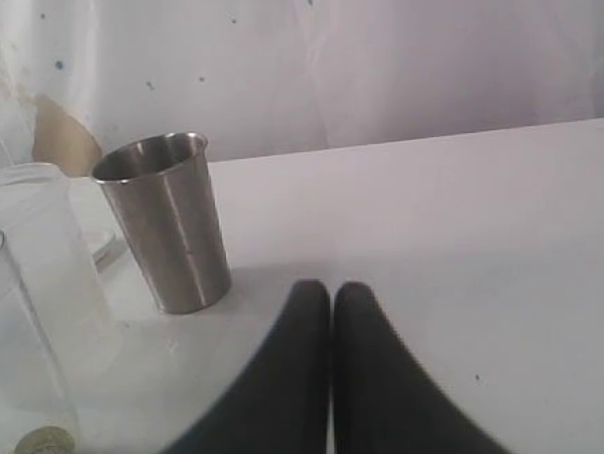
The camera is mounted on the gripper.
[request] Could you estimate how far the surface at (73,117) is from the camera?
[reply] Maybe 89.4 cm.
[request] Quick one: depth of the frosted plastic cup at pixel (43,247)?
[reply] The frosted plastic cup at pixel (43,247) sits about 43.3 cm away.
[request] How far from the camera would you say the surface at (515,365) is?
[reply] Its depth is about 40.3 cm.
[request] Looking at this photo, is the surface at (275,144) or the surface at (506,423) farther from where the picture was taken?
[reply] The surface at (275,144) is further away.
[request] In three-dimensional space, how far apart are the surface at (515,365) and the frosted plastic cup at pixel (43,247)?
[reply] Around 29.7 cm.
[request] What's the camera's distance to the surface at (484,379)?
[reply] Around 39.9 cm.
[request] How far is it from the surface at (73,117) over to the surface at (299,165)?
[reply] Best guess: 32.9 cm.
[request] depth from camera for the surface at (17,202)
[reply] It's 43.9 cm away.
